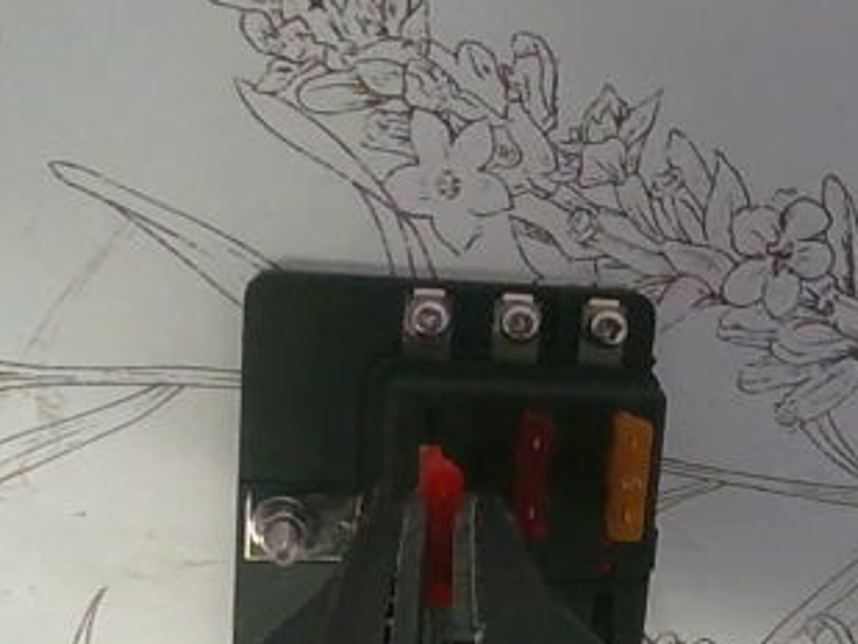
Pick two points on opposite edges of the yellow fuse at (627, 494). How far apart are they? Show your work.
Physical span ≈ 2.0 cm
Edges: (623, 540), (634, 416)
Span in the image = √((634 − 623)² + (540 − 416)²) = 124 px
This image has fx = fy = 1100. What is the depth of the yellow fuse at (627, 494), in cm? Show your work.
Distance from the camera = focal length × physical span ÷ span in the image = 1100 × 2.0 ÷ 124 = 17.7 cm
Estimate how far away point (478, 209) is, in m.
0.186
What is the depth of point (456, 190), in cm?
18.5
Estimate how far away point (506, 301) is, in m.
0.184
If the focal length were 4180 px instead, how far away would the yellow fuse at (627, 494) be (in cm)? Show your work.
Distance from the camera = focal length × physical span ÷ span in the image = 4180 × 2.0 ÷ 124 = 67.4 cm
